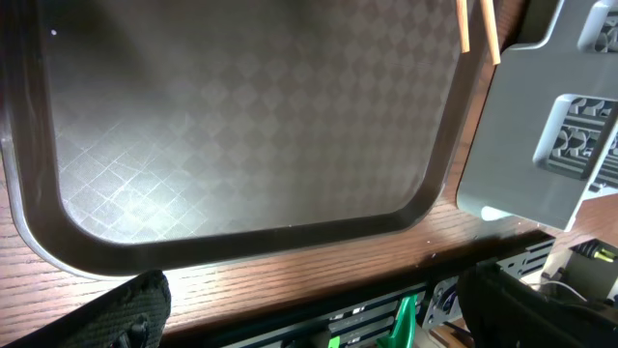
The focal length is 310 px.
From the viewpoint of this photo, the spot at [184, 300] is twenty-two centimetres away.
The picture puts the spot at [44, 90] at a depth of fourteen centimetres.
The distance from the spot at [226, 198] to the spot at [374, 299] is eighteen centimetres.
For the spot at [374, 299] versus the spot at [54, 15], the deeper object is the spot at [374, 299].
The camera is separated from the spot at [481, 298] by eight centimetres.
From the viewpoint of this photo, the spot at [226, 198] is twenty centimetres away.
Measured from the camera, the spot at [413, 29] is twenty-three centimetres away.
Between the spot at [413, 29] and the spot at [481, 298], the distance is twenty centimetres.
